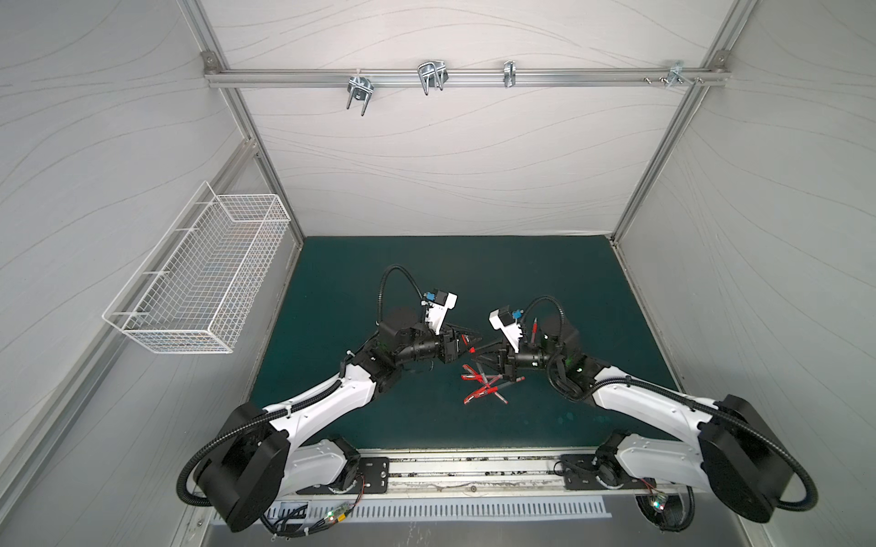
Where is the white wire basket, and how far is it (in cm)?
(193, 293), 69.0 cm
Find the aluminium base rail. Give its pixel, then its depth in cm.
(423, 476), 76.3 cm
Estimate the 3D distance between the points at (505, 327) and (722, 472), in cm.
37.5
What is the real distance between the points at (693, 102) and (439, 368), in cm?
94.6
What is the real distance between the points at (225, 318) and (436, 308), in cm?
38.6
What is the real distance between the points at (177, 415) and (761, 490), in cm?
98.7
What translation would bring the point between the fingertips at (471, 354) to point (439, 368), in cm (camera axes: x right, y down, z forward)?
-7.1, 1.7, -4.1
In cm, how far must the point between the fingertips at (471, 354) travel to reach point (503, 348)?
8.4
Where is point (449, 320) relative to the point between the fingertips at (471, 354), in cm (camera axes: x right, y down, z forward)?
-4.9, -8.6, -5.5
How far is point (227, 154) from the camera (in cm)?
86.9
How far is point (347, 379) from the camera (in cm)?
56.3
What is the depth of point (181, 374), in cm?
70.1
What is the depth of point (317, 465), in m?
0.56
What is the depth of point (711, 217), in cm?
84.3
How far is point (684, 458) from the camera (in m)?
0.52
